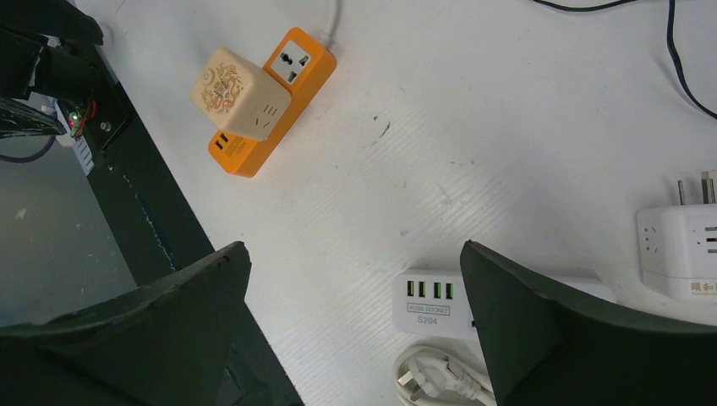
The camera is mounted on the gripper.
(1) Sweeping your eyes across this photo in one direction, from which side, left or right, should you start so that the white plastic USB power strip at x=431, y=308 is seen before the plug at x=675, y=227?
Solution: left
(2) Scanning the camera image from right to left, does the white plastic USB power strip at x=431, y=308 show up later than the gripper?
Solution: no
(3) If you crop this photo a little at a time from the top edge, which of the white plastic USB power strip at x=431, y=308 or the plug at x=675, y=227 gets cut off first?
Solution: the plug
